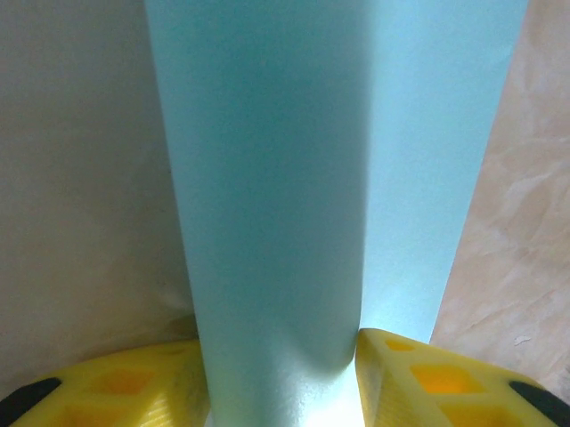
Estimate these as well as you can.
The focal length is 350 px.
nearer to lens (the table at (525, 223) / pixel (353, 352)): pixel (353, 352)
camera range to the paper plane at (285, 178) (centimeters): 6.0
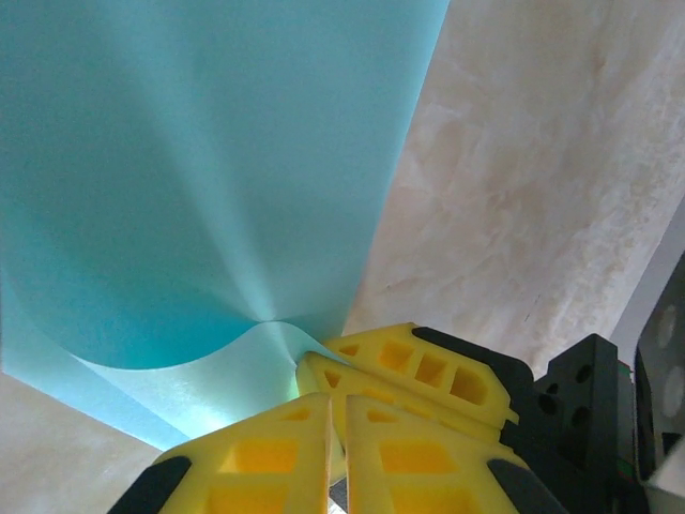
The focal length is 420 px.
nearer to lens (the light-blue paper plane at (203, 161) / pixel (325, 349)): light-blue paper plane at (203, 161)
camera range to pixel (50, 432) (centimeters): 9.5
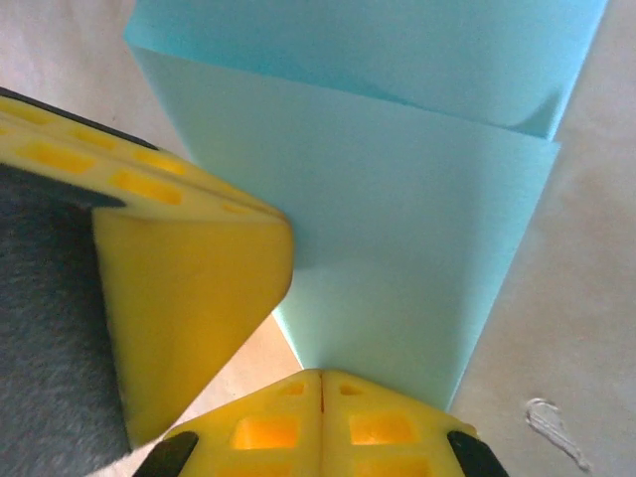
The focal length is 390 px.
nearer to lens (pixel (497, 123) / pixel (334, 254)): pixel (497, 123)
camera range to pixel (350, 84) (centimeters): 7.2
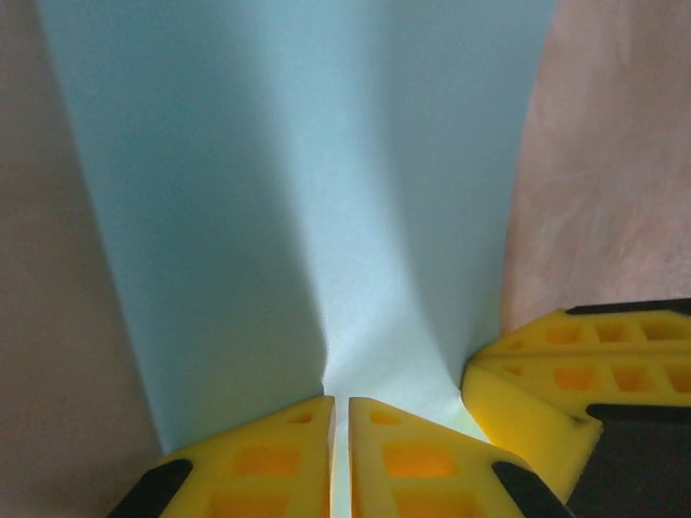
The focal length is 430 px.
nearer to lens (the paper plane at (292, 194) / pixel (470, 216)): paper plane at (292, 194)
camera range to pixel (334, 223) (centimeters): 8.0
